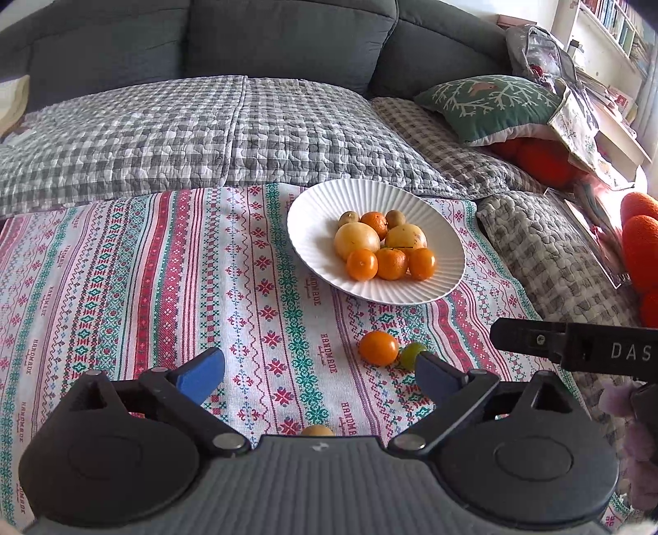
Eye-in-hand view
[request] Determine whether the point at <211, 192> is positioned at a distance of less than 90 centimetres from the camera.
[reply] yes
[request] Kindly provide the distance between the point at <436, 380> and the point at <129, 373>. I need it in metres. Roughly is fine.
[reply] 0.24 metres or so.
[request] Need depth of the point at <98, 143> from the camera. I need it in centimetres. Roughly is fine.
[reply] Close to 35 centimetres.
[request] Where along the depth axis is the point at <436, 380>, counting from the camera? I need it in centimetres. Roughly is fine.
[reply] 11 centimetres.
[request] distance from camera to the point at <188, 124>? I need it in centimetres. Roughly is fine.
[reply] I'd estimate 39 centimetres.
